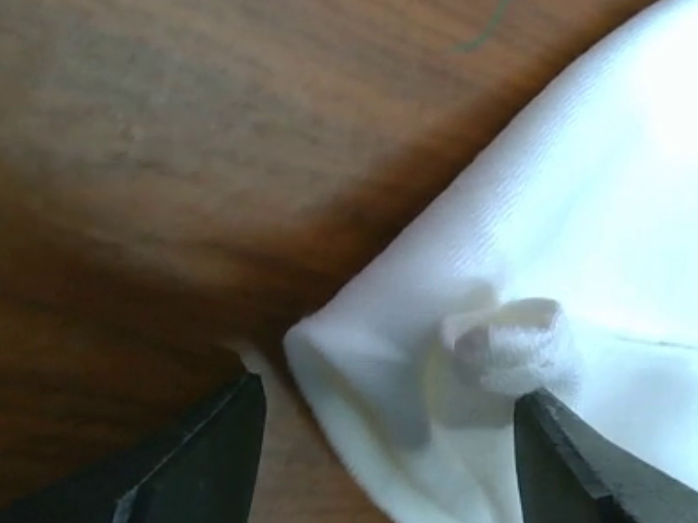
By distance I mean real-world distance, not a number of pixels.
distance from point (146, 285) to point (275, 367) is roughly 0.035 m
In terms of distance to the camera, between point (563, 486) and point (469, 415) the larger belongs to point (469, 415).
The distance of point (606, 47) from point (563, 486) is about 0.127 m.
Checking point (628, 177) against point (275, 367), the one with less depth is point (275, 367).
